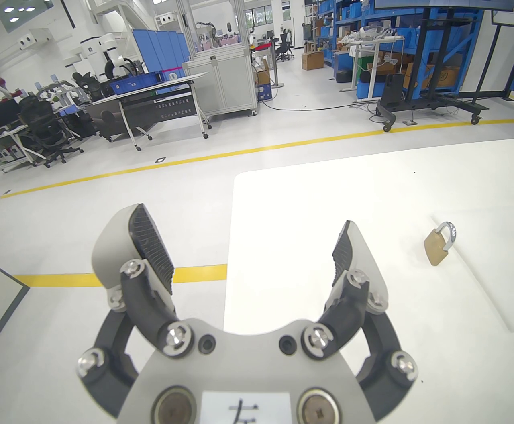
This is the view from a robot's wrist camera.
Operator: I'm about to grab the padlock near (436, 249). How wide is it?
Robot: About 34 millimetres
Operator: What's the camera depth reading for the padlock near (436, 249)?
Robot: About 263 millimetres
